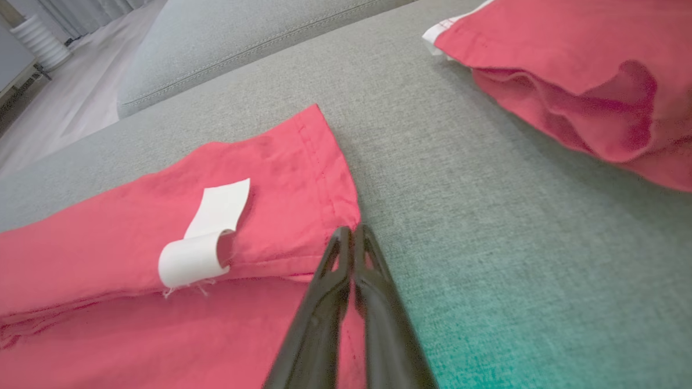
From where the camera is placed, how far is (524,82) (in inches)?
4.81

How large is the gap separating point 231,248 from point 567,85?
0.444 feet

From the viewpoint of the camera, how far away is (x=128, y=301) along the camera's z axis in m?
0.13

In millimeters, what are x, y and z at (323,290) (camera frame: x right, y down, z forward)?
(-6, 26, 75)

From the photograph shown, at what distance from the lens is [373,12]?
1.400 feet

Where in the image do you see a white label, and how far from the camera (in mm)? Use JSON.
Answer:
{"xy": [207, 236], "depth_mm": 110}

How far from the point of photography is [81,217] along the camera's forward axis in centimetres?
16.7

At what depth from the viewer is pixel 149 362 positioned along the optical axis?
0.11 meters

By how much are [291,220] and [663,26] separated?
159 millimetres

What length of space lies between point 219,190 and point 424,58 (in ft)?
0.52

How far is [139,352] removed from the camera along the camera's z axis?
115 millimetres

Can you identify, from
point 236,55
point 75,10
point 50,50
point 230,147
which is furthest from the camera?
point 75,10

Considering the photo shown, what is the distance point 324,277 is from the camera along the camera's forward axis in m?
0.08

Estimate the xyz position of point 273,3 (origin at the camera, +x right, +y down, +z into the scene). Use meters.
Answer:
(-0.110, -0.291, 0.451)

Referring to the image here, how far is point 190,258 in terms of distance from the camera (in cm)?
10.5

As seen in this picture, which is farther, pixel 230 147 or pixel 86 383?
pixel 230 147

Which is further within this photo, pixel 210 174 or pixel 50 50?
pixel 50 50

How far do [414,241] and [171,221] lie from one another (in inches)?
4.64
